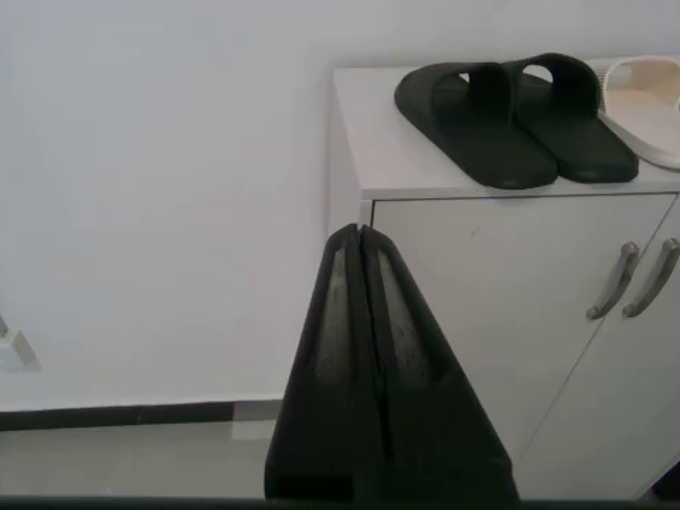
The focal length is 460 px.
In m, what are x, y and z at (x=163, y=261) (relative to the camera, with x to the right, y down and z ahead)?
(-0.246, 0.008, 0.630)

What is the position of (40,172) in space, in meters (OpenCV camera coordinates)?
(-0.355, -0.098, 0.528)

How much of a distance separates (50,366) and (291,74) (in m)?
0.620

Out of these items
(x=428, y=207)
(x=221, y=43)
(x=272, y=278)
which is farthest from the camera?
(x=272, y=278)

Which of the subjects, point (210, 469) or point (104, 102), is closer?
point (104, 102)

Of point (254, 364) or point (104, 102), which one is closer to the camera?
point (104, 102)

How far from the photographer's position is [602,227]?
1.139 ft

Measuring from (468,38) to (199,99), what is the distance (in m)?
0.302

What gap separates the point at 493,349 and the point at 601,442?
28.8 centimetres

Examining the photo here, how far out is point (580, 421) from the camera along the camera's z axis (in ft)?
1.785

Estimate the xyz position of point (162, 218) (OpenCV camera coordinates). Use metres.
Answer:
(-0.231, -0.047, 0.588)

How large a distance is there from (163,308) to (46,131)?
0.293 m

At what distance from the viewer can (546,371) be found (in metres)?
0.466

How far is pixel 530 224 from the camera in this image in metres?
0.333

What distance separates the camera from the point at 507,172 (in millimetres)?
305

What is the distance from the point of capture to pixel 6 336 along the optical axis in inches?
26.54

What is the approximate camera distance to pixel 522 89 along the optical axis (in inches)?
16.08

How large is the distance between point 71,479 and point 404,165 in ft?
2.743

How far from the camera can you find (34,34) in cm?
44.2

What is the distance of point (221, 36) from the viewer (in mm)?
468

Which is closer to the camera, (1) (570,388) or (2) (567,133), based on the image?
(2) (567,133)

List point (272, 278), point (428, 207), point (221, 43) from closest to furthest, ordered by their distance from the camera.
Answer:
point (428, 207)
point (221, 43)
point (272, 278)

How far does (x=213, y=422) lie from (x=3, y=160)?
1.899 ft
